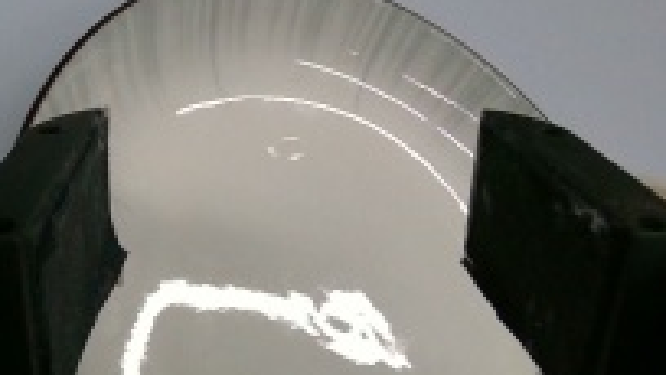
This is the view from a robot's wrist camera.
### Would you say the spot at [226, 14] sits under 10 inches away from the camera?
yes

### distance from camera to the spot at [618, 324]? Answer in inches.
3.3 inches

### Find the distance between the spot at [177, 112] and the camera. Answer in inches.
6.9 inches

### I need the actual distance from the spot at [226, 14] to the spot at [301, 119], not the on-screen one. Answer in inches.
1.5 inches

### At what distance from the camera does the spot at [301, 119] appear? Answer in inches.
8.0 inches

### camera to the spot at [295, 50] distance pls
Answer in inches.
7.8 inches

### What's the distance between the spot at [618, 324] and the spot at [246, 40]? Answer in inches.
5.1 inches

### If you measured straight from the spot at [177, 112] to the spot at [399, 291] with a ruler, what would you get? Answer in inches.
3.0 inches

